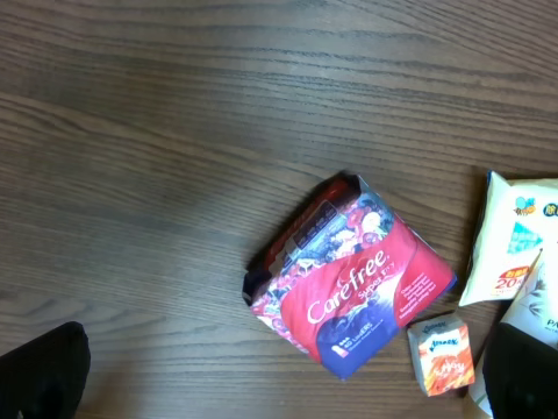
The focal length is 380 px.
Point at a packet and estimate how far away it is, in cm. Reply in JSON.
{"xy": [349, 274], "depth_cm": 27.6}
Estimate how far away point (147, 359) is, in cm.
35.4
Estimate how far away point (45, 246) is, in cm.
30.5
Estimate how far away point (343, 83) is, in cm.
28.9
